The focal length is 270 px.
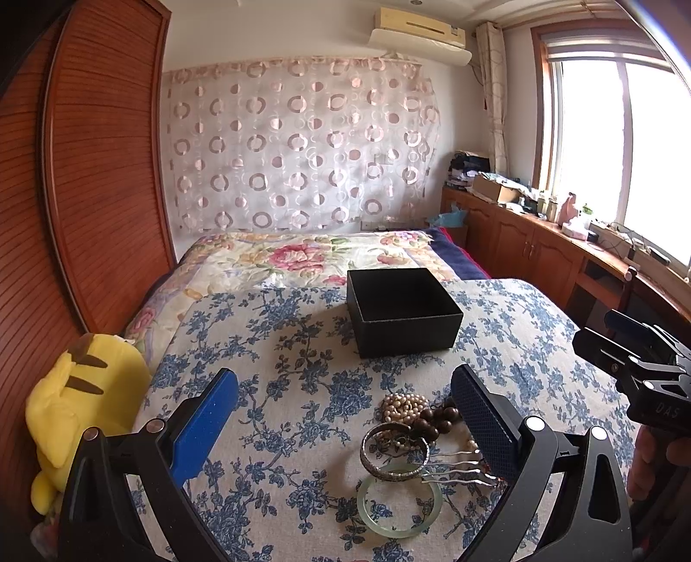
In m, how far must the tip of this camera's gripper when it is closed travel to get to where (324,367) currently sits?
0.181

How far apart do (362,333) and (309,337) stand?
3.44 inches

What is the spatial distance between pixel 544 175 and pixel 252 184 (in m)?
2.327

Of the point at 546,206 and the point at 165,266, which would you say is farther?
the point at 546,206

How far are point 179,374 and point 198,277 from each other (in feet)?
2.645

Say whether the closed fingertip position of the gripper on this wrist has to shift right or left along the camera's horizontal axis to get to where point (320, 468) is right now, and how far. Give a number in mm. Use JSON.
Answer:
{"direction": "left", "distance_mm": 21}

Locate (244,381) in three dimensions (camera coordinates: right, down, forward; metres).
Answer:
(-0.115, 0.099, 0.277)

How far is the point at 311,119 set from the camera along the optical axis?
173.1 cm

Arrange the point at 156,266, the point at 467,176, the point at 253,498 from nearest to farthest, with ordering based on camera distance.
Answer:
the point at 253,498 → the point at 156,266 → the point at 467,176

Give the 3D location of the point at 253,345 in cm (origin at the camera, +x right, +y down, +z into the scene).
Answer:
(-12.0, 6.7, 33.0)

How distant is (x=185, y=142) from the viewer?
1.590m

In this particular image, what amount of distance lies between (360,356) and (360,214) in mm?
2052

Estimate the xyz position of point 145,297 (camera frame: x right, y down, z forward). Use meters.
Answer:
(-0.826, 0.013, 0.874)

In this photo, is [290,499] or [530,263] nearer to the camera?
[290,499]

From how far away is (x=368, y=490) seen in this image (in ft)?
0.582

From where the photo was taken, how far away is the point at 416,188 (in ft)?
7.004

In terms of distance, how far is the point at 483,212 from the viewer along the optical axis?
1710 millimetres

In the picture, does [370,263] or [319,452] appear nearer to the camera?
[319,452]

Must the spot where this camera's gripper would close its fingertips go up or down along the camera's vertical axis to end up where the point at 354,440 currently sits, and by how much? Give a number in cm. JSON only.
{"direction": "down", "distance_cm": 10.2}

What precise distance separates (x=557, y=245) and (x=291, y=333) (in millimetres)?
1479

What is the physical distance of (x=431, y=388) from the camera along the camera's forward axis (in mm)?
275

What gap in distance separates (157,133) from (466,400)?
145.1 cm

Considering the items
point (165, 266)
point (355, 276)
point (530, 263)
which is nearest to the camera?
point (355, 276)

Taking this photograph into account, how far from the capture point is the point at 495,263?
5.407 ft

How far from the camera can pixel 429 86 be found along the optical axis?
5.489 ft

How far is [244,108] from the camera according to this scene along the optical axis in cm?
157.4

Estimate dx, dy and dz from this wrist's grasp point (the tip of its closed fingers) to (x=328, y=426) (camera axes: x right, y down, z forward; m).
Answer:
(-0.016, 0.093, 0.104)
